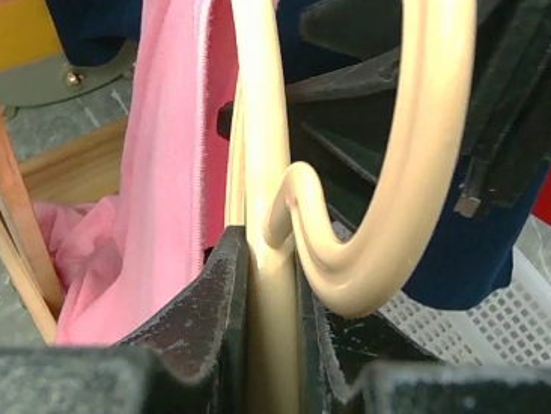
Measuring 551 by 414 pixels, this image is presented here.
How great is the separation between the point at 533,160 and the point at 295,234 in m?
0.099

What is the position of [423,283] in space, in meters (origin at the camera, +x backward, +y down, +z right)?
(-0.441, 0.057, 0.110)

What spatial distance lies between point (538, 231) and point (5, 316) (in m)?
0.599

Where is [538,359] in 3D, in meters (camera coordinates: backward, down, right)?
(-0.568, 0.145, 0.251)

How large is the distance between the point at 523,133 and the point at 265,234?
8.3 centimetres

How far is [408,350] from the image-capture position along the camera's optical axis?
3.69 inches

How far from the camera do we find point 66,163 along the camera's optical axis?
62.0cm

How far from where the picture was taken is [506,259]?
0.438 metres

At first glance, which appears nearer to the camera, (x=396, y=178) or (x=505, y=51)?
(x=396, y=178)

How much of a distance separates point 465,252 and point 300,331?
0.314m

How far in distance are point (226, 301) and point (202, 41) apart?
0.397ft

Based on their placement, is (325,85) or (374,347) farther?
(325,85)

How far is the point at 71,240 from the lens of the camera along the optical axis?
0.567 m

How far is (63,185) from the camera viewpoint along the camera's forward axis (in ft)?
2.070

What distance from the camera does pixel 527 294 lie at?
0.562 metres

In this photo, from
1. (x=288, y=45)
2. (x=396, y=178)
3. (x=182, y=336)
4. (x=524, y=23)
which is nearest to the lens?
(x=396, y=178)

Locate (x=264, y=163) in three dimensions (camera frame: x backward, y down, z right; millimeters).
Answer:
(-139, -10, -3)

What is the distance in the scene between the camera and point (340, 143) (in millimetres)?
186

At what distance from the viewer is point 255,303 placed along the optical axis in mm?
123

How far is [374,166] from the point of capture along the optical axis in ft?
0.600

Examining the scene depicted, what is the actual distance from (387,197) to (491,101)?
3.26 inches

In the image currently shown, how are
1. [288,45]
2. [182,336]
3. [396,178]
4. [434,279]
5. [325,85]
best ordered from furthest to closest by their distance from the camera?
[434,279] → [288,45] → [325,85] → [182,336] → [396,178]

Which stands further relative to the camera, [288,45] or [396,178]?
[288,45]
